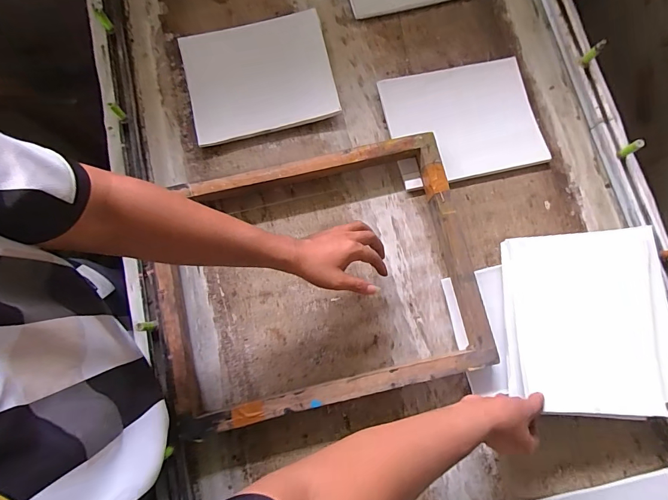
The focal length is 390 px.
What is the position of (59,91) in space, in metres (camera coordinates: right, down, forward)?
(-0.971, -0.562, 1.375)

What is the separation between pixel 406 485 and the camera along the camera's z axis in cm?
41.2

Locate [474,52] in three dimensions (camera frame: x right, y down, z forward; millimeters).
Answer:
(266, -375, 737)

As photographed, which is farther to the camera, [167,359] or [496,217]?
[496,217]

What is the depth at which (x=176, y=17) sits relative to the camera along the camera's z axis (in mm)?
737

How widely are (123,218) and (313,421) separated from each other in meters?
0.43

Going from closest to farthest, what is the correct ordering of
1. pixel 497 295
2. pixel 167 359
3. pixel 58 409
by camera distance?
pixel 58 409
pixel 167 359
pixel 497 295

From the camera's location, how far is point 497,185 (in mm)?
701

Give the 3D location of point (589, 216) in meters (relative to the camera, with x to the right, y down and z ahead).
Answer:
(0.451, -0.060, 0.685)

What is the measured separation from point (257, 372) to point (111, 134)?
50.1 centimetres

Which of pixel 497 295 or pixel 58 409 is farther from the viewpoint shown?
pixel 497 295

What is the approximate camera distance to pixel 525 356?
0.60 metres

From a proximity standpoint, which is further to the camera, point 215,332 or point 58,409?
point 215,332

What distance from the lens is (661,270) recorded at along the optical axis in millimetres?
625

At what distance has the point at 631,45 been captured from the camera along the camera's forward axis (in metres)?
1.00

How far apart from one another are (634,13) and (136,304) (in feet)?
4.35

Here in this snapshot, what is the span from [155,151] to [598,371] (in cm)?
81.5

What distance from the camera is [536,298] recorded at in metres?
0.63

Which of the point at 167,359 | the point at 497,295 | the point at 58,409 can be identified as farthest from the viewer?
the point at 497,295

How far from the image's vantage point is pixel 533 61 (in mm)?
746

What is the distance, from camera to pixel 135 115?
70.7 cm

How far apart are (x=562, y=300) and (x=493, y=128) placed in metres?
0.31

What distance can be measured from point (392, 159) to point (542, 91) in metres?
0.33
